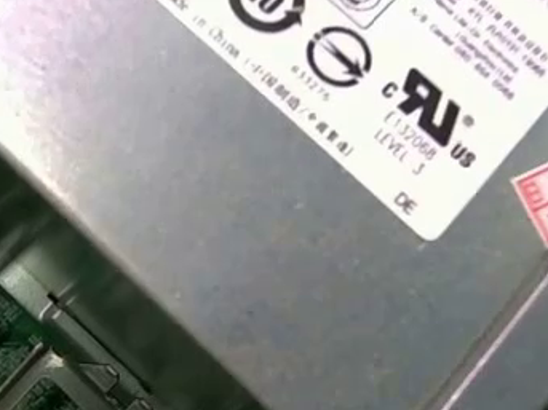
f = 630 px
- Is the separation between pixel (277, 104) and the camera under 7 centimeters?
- Yes.
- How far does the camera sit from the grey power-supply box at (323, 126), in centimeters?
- 5.6 centimeters.
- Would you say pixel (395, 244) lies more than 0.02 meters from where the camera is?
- Yes.
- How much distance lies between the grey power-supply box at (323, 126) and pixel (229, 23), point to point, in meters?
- 0.012 meters.
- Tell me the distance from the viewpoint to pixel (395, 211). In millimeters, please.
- 56 millimeters.
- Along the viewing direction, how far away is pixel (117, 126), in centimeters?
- 5.2 centimeters.
